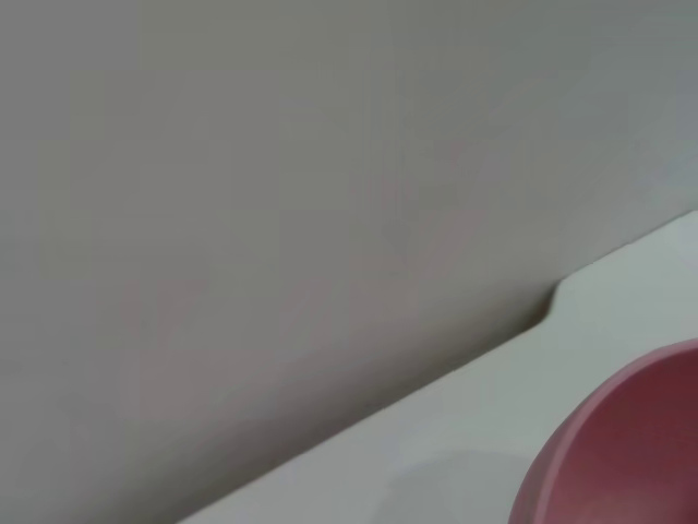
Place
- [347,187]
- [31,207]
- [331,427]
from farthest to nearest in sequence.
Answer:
[331,427] > [347,187] > [31,207]

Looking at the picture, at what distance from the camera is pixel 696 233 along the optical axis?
524mm

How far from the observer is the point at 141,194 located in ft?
0.762

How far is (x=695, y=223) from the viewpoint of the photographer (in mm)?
532

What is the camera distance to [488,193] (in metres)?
0.358

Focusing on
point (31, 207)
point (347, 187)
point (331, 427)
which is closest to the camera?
point (31, 207)

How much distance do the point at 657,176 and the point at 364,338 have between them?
252 mm

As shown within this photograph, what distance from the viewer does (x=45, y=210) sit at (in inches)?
8.46

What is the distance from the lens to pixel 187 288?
27.0 cm

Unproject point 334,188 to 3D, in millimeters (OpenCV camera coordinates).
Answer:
(-3, -33, 286)

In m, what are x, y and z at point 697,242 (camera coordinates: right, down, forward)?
(0.272, -0.017, 0.514)

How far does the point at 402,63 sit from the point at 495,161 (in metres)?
0.098

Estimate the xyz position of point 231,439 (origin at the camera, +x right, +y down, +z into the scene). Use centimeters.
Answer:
(-5.7, 9.1, 34.8)

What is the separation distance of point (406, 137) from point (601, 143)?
16.3 centimetres

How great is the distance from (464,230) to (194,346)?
0.160 m

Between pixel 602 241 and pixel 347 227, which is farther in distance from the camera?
pixel 602 241

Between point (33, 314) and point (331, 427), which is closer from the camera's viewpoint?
point (33, 314)

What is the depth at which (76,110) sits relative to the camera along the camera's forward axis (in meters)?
0.203

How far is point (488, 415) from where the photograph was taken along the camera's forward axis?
0.383 meters

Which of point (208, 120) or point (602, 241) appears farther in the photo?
point (602, 241)

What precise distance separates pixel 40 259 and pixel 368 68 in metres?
0.138

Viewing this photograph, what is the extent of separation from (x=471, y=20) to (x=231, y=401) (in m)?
0.207

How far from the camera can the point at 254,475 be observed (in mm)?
380
